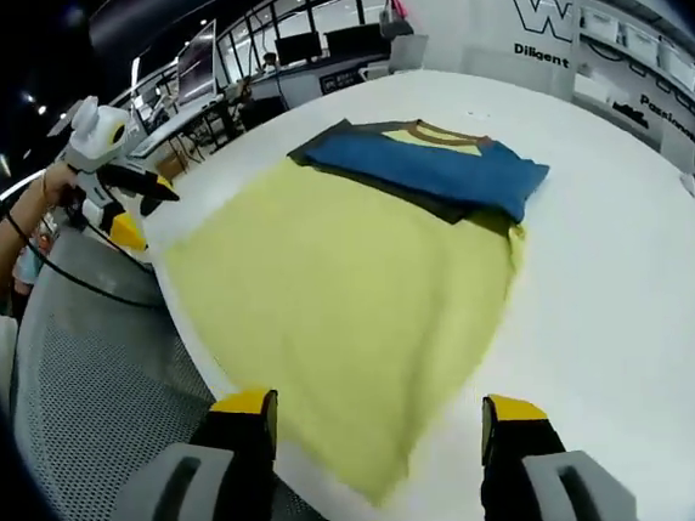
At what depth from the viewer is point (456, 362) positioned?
0.14 metres

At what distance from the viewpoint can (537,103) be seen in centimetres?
48.2

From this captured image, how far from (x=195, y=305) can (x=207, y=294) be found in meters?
0.02

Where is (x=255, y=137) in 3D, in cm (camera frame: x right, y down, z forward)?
(-22.0, -28.9, 52.6)

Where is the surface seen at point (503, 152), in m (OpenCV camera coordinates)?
(0.211, -0.157, 0.286)

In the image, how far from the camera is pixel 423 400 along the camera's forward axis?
0.13m

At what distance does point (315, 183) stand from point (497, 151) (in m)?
0.25

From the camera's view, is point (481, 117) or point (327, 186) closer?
point (327, 186)

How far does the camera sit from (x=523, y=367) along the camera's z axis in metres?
0.13

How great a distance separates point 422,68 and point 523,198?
6.880 ft

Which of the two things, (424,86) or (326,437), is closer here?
(326,437)

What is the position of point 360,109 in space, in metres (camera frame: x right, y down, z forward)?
(0.020, -0.339, 0.503)

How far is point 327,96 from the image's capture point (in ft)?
2.21

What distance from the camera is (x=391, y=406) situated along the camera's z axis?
0.438 ft

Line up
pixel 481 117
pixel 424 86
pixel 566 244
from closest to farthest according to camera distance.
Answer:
pixel 566 244 < pixel 481 117 < pixel 424 86

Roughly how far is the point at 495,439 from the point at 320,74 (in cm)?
236.9

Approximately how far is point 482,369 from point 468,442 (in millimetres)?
48

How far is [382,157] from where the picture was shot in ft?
1.02

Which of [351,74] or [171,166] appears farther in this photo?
[171,166]

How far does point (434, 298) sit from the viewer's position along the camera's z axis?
174mm

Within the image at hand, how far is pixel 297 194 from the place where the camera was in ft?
0.99

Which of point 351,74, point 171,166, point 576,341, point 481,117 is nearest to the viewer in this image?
point 576,341

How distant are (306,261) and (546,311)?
202 millimetres
